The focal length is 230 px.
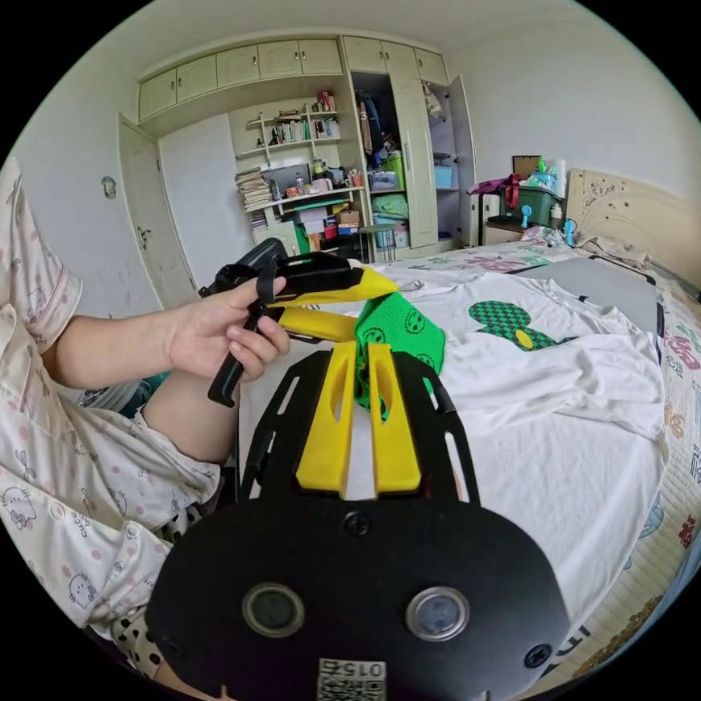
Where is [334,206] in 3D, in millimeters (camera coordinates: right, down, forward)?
(-345, -2965, 4157)

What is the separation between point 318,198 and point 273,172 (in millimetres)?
1083

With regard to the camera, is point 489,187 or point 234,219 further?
point 234,219

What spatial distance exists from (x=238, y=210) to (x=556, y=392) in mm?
5676

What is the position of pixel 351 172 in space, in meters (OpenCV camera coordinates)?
(-0.001, -3.453, 3.620)

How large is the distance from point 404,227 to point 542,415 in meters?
4.93

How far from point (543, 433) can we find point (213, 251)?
5857mm

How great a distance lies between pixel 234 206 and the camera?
4019 mm

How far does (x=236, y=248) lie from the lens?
175.92 inches

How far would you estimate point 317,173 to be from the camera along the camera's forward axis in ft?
12.41

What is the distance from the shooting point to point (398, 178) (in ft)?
12.39

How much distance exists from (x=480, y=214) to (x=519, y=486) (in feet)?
14.88

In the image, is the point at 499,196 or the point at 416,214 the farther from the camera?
the point at 416,214

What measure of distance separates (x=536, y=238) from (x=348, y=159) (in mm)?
3839

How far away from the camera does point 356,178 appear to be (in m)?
3.61

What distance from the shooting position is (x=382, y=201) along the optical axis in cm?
401.0

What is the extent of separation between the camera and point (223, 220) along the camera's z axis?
13.447 ft

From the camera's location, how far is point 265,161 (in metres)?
3.68

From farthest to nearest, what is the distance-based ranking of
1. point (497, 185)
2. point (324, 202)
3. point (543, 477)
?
point (324, 202)
point (497, 185)
point (543, 477)

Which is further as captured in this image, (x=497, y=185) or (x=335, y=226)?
(x=335, y=226)

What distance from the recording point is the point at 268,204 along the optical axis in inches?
133.37

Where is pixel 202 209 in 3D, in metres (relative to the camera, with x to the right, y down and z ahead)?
(-3.306, -3.113, 3.831)

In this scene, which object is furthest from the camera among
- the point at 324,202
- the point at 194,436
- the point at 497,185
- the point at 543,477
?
the point at 324,202
